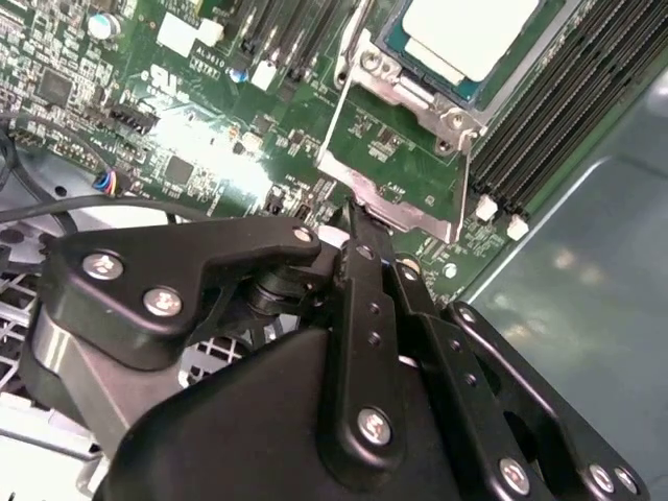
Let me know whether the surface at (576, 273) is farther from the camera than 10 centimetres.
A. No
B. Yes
B. Yes
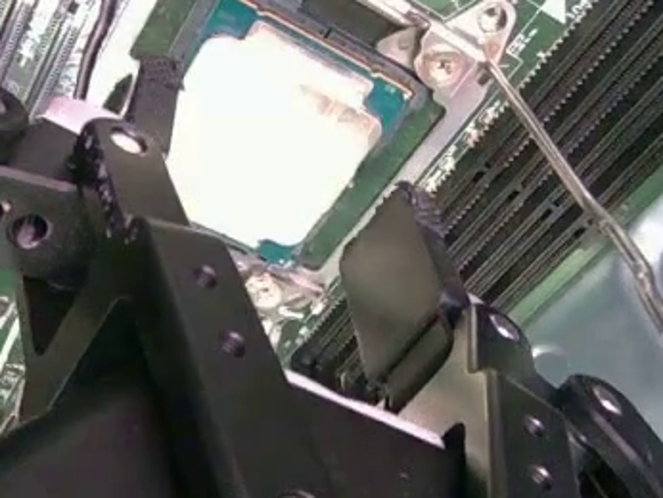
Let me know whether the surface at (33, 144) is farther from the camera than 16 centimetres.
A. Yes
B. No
B. No
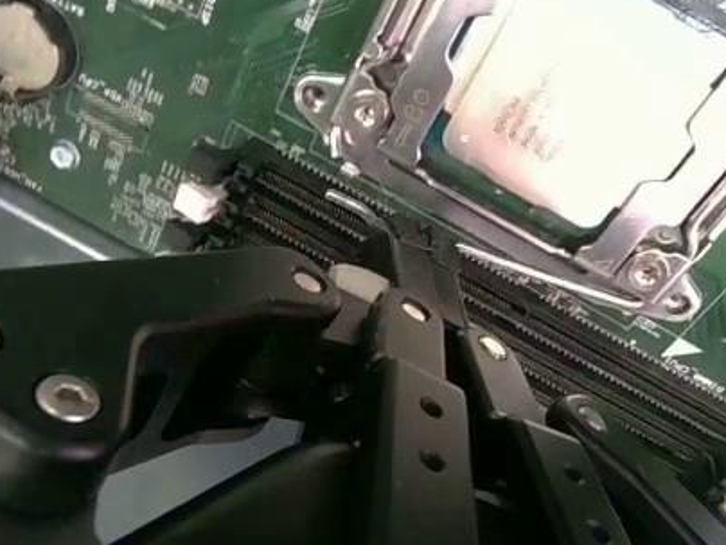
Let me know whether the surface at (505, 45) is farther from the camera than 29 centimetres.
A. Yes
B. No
B. No
